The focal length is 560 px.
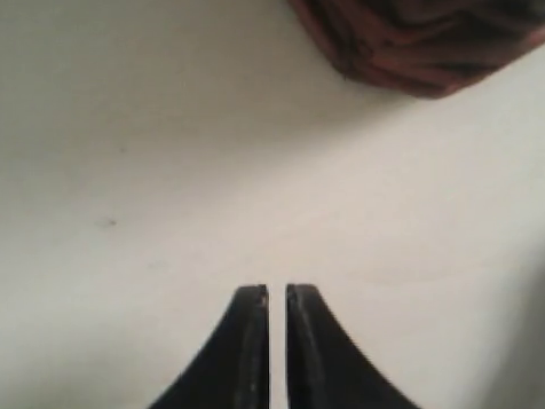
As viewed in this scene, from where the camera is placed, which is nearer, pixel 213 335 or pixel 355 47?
pixel 213 335

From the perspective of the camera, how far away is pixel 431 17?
0.346ft

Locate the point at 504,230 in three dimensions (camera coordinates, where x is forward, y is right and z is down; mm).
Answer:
(152, 62, 7)

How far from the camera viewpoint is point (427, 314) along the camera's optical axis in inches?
5.95

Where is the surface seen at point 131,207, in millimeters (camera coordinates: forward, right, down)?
(154, -39, 1)

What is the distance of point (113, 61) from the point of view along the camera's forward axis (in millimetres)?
157

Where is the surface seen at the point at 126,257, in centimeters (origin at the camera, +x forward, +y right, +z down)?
(15.3, -4.0, 1.4)

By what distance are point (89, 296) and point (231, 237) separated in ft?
0.134

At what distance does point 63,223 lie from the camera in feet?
0.507

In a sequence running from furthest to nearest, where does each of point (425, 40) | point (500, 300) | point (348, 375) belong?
1. point (500, 300)
2. point (425, 40)
3. point (348, 375)

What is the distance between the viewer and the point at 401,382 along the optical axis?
15.0 cm

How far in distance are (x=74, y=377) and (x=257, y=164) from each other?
7.4 cm

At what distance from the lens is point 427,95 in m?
0.145

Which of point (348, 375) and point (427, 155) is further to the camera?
point (427, 155)

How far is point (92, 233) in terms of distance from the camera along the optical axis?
154 millimetres

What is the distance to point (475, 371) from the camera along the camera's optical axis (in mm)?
150

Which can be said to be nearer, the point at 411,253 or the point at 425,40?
the point at 425,40

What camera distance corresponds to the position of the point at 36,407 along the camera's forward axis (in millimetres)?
151

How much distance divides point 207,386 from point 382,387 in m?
0.024

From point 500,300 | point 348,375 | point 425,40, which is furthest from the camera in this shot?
point 500,300

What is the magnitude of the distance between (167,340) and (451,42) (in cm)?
10.2

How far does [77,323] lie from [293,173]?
0.231ft

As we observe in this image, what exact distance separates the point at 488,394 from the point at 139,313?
9.3cm
